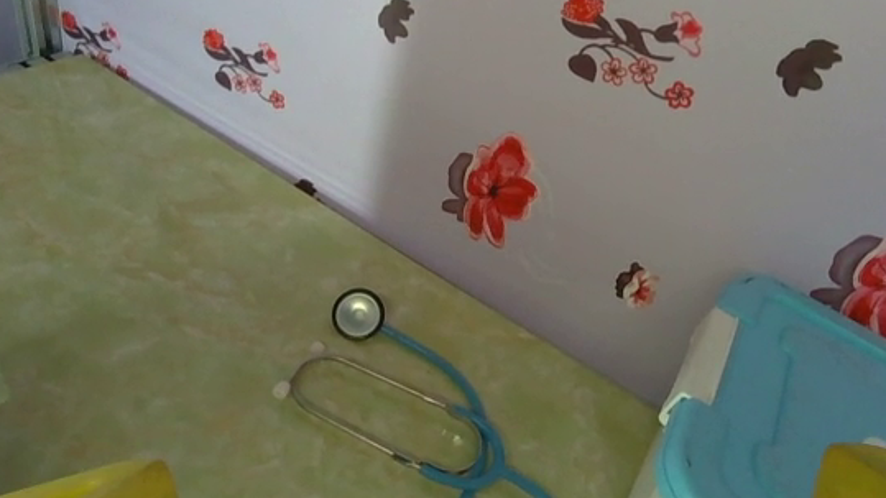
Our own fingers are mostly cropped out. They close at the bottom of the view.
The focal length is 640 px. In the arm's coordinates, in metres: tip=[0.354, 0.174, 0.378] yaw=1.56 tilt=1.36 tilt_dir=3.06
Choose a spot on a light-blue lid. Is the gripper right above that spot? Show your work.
Light-blue lid: pixel (758, 454)
Spot straight below the gripper: below the picture
Error right in the picture ≈ 0.208 m
Error up in the picture ≈ 0.153 m
Picture right, in the arm's axes = (cos(yaw), sin(yaw)) = (cos(1.56), sin(1.56)) = (0.011, 1.000)
Picture up, in the arm's axes = (-sin(yaw), cos(yaw)) = (-1.000, 0.011)
Move = error right × picture right + error up × picture up = 0.208 × (0.011, 1.000) + 0.153 × (-1.000, 0.011) = (-0.151, 0.210) m
Target = tip + move = (0.354, 0.174) + (-0.151, 0.210) = (0.203, 0.384) m
Distance to move = √((-0.151)² + 0.210²) = 0.259 m
Lined up (within 0.02 m)? 0.259 ≥ 0.02, so no
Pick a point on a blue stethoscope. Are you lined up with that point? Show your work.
Blue stethoscope: pixel (497, 472)
Spot straight below the gripper: below the picture
Error right in the picture ≈ 0.108 m
Error up in the picture ≈ 0.226 m
Picture right, in the arm's axes = (cos(yaw), sin(yaw)) = (cos(1.56), sin(1.56)) = (0.011, 1.000)
Picture up, in the arm's axes = (-sin(yaw), cos(yaw)) = (-1.000, 0.011)
Move = error right × picture right + error up × picture up = 0.108 × (0.011, 1.000) + 0.226 × (-1.000, 0.011) = (-0.225, 0.110) m
Target = tip + move = (0.354, 0.174) + (-0.225, 0.110) = (0.129, 0.284) m
Distance to move = √((-0.225)² + 0.110²) = 0.250 m
Lined up (within 0.02 m)? 0.250 ≥ 0.02, so no
